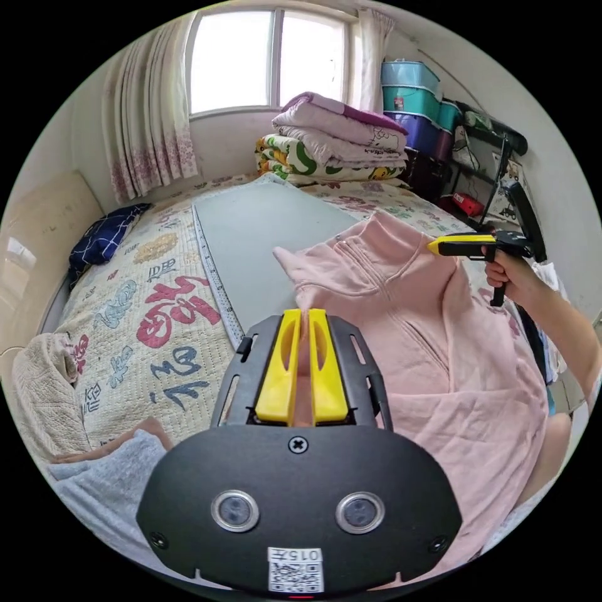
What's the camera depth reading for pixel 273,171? around 44.1 in
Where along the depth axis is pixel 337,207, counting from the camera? around 32.0 in
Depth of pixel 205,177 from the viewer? around 52.0 in
